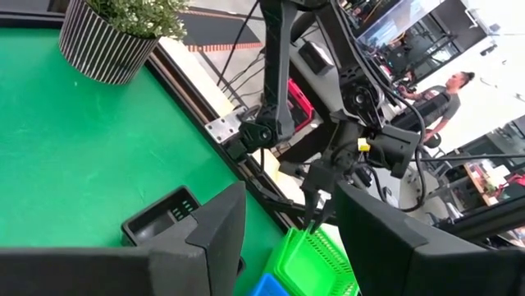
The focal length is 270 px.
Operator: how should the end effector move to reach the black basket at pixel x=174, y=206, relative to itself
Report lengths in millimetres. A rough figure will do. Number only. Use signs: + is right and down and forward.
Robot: (-150, 164, 255)
